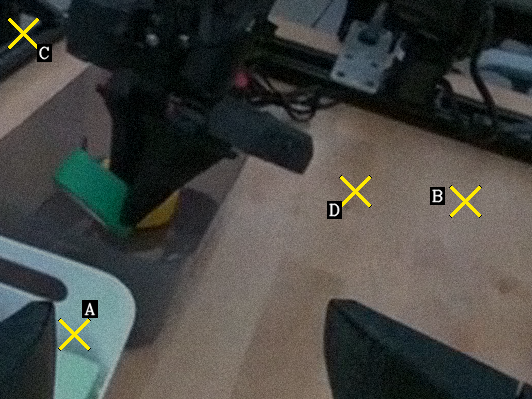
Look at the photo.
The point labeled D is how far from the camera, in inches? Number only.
23.7

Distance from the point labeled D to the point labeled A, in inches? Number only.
12.8

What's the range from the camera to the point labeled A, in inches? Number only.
13.3

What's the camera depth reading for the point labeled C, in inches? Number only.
27.3

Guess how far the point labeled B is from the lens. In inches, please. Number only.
25.0

